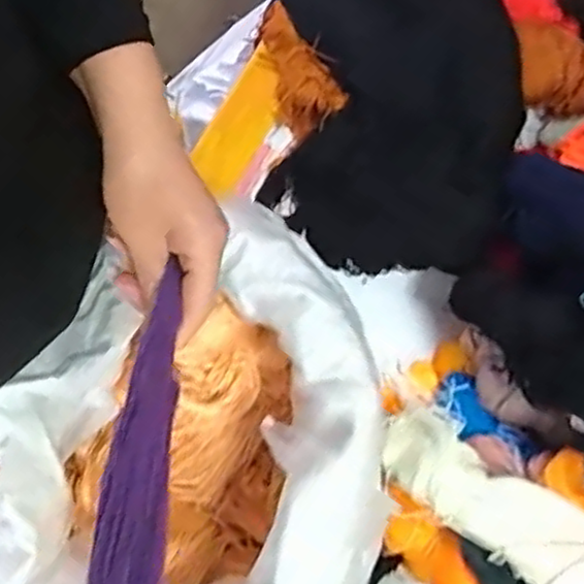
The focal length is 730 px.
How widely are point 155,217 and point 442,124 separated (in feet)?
1.63

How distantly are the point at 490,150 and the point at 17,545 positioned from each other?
0.59 meters

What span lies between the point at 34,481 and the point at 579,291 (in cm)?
49.2

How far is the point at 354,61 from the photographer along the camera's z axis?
0.81m

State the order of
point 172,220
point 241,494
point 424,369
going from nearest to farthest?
point 172,220, point 241,494, point 424,369

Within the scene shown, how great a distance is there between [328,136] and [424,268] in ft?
0.60

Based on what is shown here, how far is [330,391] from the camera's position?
496mm

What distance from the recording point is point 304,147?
2.749 feet

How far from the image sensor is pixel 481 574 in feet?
2.18

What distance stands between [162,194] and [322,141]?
1.550 ft

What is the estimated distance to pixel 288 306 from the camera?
522mm

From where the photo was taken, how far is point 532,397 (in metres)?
0.69

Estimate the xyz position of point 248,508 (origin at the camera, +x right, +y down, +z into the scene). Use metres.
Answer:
(-0.042, 0.185, 0.666)

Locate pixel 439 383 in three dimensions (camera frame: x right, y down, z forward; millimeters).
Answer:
(148, 91, 809)

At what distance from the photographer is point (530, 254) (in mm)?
753

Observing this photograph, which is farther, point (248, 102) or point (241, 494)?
point (248, 102)

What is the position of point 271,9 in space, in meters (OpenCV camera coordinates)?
(-0.025, -0.340, 0.856)

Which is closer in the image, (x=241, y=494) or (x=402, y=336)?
(x=241, y=494)

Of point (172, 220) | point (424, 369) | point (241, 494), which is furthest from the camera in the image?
point (424, 369)

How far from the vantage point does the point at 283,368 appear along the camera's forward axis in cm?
63.7

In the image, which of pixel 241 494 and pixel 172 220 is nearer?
pixel 172 220

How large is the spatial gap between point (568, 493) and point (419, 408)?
0.15m

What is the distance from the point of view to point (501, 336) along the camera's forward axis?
2.395ft
